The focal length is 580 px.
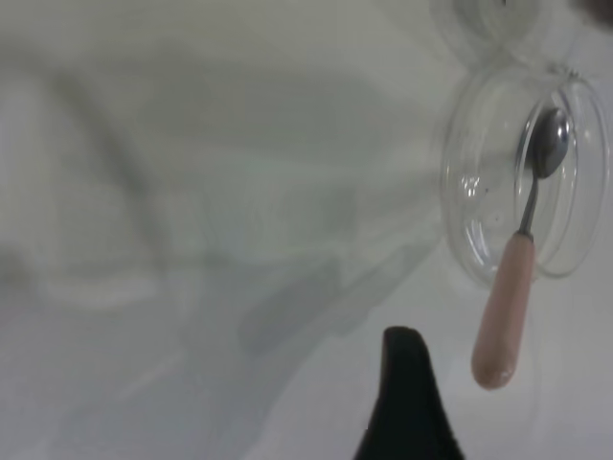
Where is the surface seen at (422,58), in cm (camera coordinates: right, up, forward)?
(3.6, 5.9, 19.6)

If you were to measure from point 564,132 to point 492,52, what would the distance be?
0.060 meters

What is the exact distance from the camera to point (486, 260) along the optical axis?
23.7cm

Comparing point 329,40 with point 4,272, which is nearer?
point 4,272

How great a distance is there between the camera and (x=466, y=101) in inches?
8.44

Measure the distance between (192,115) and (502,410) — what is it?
0.196 m

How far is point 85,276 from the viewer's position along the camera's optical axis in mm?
127

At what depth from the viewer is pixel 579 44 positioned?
0.272m

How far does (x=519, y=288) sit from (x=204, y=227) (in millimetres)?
90

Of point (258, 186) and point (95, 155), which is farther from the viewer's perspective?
point (258, 186)

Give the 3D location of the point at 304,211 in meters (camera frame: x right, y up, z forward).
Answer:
(-0.003, 0.007, 0.168)

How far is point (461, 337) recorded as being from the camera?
23.2cm

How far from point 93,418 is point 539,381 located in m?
0.220

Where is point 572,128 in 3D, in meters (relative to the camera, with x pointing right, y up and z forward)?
(0.120, 0.050, 0.275)

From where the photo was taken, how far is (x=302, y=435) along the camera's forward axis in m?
0.178

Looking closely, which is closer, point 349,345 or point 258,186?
point 258,186

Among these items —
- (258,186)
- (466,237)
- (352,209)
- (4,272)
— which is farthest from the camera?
(466,237)

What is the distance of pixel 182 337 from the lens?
0.145 metres

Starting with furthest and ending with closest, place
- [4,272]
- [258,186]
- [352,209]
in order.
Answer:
[352,209] → [258,186] → [4,272]

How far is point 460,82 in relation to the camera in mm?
211

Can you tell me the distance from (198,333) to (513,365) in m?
0.080

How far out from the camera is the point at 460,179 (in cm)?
21.8

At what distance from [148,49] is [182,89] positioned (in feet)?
0.037
